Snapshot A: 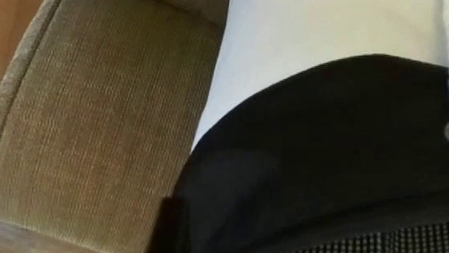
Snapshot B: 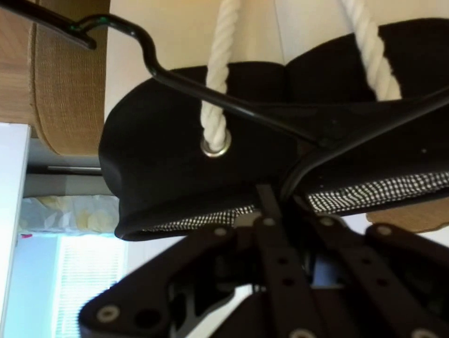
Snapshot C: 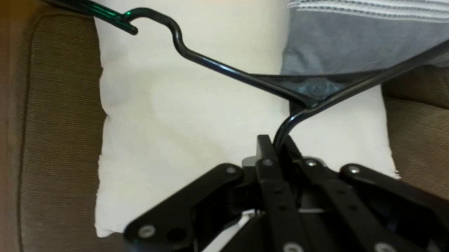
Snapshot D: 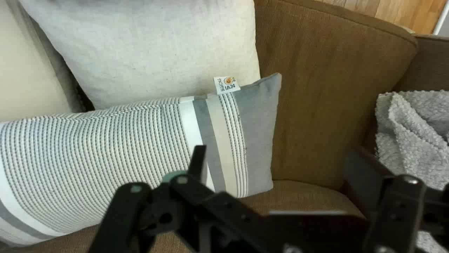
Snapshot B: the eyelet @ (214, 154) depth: 8.9 inches
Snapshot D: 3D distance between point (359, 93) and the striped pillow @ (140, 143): 25.1 inches
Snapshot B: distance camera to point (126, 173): 10.6 inches
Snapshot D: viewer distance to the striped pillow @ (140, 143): 17.9 inches
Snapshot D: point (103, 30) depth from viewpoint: 17.3 inches
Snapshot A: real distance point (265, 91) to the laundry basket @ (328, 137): 2.8 inches
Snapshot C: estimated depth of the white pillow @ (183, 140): 12.1 inches
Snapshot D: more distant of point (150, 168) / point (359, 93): point (359, 93)
